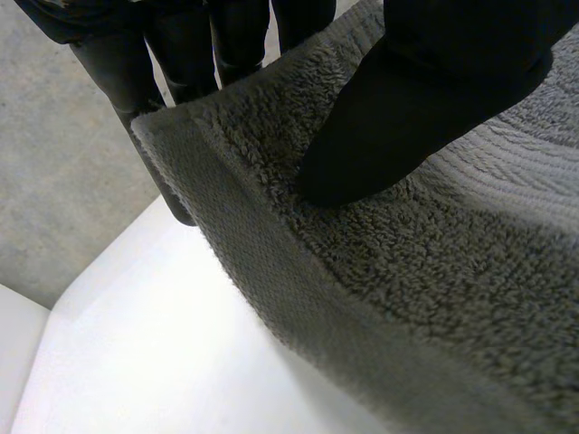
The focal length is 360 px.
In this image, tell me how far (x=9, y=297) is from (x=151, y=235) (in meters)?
0.23

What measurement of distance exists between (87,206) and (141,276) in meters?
0.21

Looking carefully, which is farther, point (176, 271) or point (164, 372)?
point (176, 271)

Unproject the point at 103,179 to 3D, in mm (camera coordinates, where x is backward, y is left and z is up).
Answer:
(-525, 278, 60)

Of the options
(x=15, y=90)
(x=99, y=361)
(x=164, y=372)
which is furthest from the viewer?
(x=15, y=90)

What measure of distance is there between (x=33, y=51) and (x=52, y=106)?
0.217ft

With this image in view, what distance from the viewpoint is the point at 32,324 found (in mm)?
476

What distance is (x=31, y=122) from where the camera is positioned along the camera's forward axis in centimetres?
46.9

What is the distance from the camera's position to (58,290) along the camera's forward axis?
1.778 feet

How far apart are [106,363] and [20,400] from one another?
0.15 m

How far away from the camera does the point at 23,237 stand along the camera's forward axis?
505 millimetres

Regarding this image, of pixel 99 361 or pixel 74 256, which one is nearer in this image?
pixel 99 361

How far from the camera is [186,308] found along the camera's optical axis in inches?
11.34

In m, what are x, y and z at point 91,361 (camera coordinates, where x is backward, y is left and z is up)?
(-0.333, 0.188, -0.134)

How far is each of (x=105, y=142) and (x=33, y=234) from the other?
0.17 m

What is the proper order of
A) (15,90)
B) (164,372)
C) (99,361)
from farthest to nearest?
1. (15,90)
2. (99,361)
3. (164,372)

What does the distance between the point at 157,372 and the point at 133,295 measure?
13.9cm

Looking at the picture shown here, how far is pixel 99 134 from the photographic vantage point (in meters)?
0.51

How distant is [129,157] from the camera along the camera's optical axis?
0.53 m

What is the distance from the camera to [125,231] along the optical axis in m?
0.55

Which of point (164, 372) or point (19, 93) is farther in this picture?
point (19, 93)

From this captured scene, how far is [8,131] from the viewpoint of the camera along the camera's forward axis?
0.46 m

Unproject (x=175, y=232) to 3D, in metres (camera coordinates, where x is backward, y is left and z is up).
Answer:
(-0.414, 0.134, -0.015)
